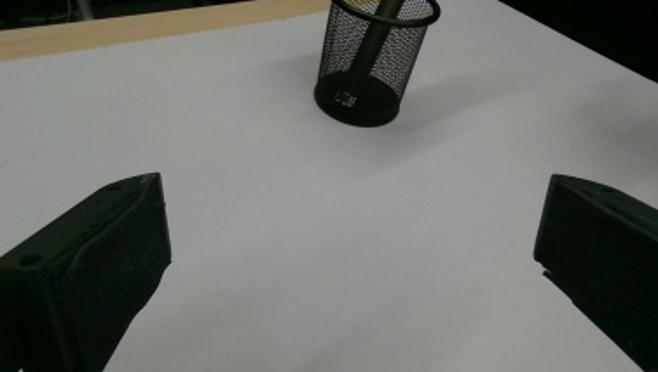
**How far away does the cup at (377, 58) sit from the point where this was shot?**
Its depth is about 29.4 centimetres.

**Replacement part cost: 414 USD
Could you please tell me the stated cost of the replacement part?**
The replacement part costs 414 USD.

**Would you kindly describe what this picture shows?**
A black mesh holder with a dark, stick-like object in it stands on a pale surface, with two dark gripper fingers open in the foreground.

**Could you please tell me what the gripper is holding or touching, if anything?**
The gripper doesn't appear to be holding or touching anything.

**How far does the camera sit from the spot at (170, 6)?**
Estimated at 178.2 centimetres.

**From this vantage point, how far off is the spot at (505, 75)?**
45.6 centimetres.

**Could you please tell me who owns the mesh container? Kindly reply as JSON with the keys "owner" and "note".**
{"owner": null, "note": "The photo does not show who owns it, so I can't tell."}

